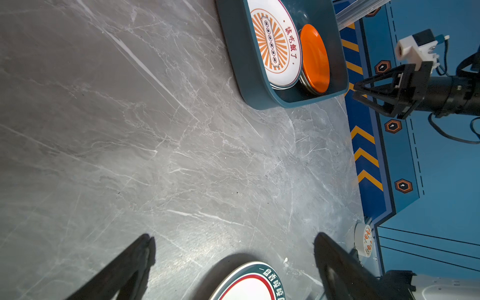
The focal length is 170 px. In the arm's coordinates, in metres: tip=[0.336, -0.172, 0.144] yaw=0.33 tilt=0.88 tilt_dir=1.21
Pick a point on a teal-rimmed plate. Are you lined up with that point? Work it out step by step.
Teal-rimmed plate: at (249, 283)
Spot straight below the gripper: (162, 210)
Offset right in the picture ≈ 0.132 m
Offset up in the picture ≈ -0.112 m
Picture right, in the arm's axes = (cos(yaw), sin(yaw)) = (cos(0.33), sin(0.33)) = (0.946, 0.324)
Picture up, in the arm's axes = (-sin(yaw), cos(yaw)) = (-0.324, 0.946)
Move = offset right × picture right + offset up × picture up = 0.132 × (0.946, 0.324) + (-0.112) × (-0.324, 0.946) = (0.161, -0.063) m
Goal = tip + move = (0.336, -0.172) + (0.161, -0.063) = (0.497, -0.235) m
Distance to move = √(0.161² + (-0.063)²) = 0.173 m
Lined up (within 0.02 m)? 0.173 ≥ 0.02, so no
